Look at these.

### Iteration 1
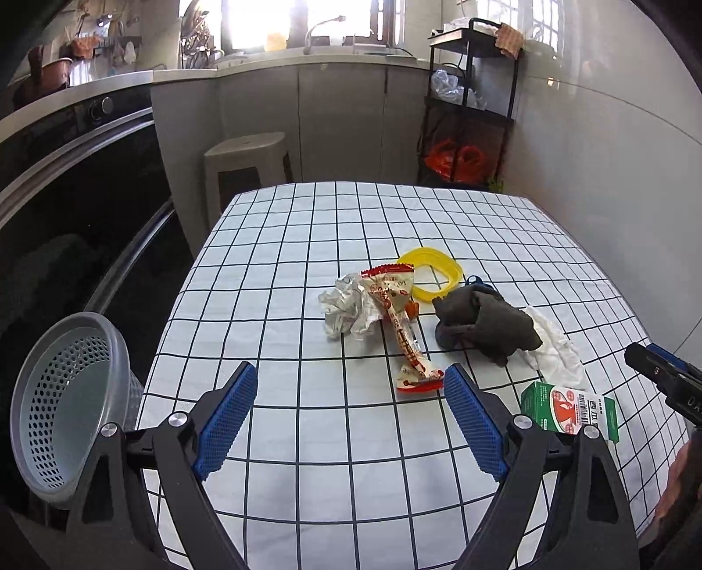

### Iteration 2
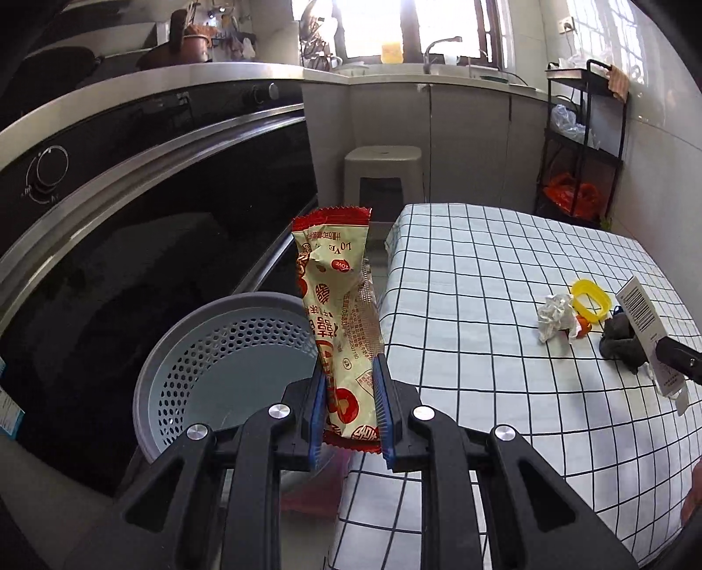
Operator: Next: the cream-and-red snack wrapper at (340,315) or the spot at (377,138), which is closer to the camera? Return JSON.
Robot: {"answer": "cream-and-red snack wrapper at (340,315)"}
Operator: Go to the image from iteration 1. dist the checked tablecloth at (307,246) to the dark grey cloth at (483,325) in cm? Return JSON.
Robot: {"answer_cm": 24.8}
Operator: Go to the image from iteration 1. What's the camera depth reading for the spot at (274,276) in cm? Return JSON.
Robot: {"answer_cm": 31.0}
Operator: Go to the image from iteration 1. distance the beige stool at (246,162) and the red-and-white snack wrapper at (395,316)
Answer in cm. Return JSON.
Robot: {"answer_cm": 79.4}
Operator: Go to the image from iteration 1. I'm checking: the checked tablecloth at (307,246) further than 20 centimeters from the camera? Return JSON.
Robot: {"answer": true}
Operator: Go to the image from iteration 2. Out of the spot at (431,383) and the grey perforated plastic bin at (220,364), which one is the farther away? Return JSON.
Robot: {"answer": "grey perforated plastic bin at (220,364)"}
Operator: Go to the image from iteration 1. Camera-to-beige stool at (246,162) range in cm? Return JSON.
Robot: {"answer_cm": 74.9}
